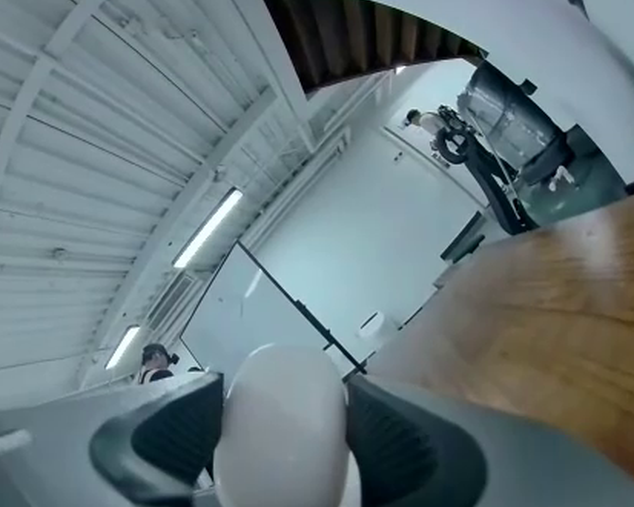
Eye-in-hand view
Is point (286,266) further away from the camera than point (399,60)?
yes
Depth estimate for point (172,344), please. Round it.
12 feet
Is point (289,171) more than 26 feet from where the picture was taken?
no
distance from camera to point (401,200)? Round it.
11 feet
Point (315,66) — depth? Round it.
7 feet
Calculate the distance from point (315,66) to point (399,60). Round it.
3 feet
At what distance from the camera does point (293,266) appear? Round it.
12 feet
